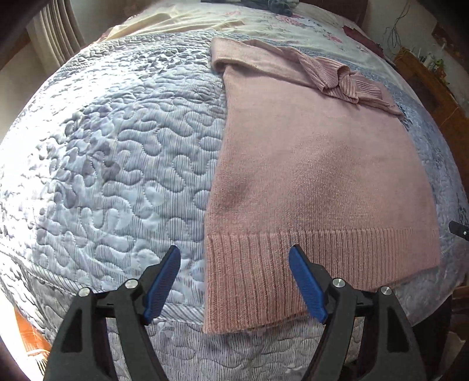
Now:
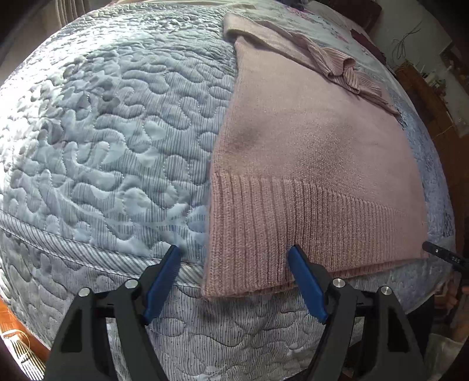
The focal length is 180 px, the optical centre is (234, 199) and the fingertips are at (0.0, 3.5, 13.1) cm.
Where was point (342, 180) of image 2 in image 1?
[337, 215]
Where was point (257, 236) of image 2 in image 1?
[246, 287]
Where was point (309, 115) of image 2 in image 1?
[299, 152]
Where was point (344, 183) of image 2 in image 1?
[339, 218]
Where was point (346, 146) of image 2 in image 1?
[342, 175]
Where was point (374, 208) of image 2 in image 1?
[374, 233]
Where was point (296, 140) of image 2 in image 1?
[284, 188]
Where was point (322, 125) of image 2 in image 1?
[314, 161]
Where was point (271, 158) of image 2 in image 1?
[258, 212]
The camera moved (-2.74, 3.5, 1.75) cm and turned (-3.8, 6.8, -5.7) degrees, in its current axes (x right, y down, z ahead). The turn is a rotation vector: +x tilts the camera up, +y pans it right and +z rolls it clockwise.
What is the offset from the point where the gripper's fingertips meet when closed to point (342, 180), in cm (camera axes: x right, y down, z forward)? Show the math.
Same point in image 1: (337, 215)
Lens distortion: too large to triangulate
Depth by eye ≈ 16.4 cm
Right of the camera ≈ 11.4 cm
Down from the camera ≈ -2.0 cm
From the fingertips = (right, down, depth) - fingertips = (11.4, -2.0, 16.4) - (0.0, 3.5, 13.1) = (11.4, -5.5, 3.3) cm
If I closed now, would that point be between the fingertips? no
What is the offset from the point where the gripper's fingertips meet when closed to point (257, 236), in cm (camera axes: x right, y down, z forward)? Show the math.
Same point in image 1: (246, 287)
Lens distortion: small
Without the rotation = (246, 287) rotated by (3.8, -6.8, 5.7) degrees = (217, 272)
Parallax in x = 217 - 257 = -40 px
Pixels from centre = 217 - 234 = -17 px
Depth = (focal length * move right - pixels from centre * move ahead) / parallax = (180 * (-2.74) - (-17) * 1.75) / (-40) = (-493.2 - (-29.75)) / (-40) = -463.45 / (-40) = 11.6 cm
Right of the camera = (x - centre x) * depth / focal length = (257 - 234) * 11.6 / 180 = 1.5 cm
Down from the camera = (y - centre y) * depth / focal length = (236 - 199) * 11.6 / 180 = 2.4 cm
From the fingertips = (right, down, depth) - fingertips = (1.5, 2.4, 11.6) - (0.0, 3.5, 13.1) = (1.5, -1.1, -1.5) cm
If I closed now, would that point be between the fingertips? maybe
